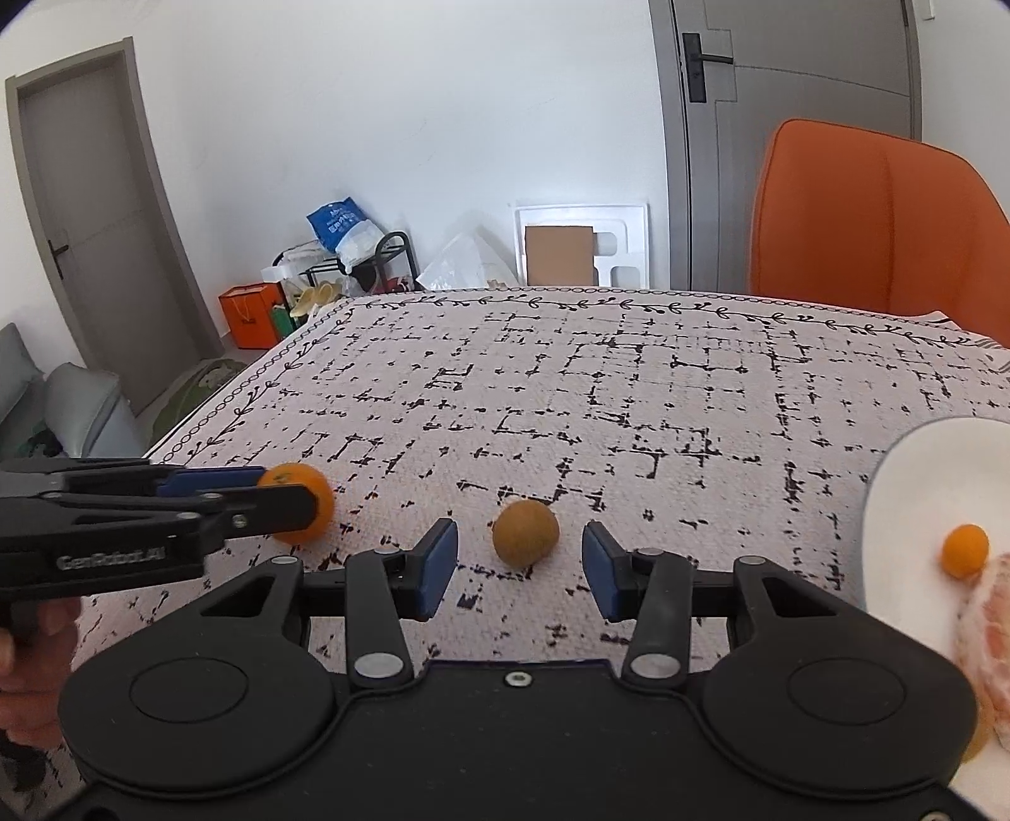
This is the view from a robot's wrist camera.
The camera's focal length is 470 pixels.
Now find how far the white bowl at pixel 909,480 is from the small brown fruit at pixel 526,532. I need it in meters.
0.166 m

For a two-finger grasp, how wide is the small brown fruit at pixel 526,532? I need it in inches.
1.1 in

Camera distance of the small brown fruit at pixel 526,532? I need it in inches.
7.1 in

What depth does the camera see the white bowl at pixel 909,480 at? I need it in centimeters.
14.6 cm

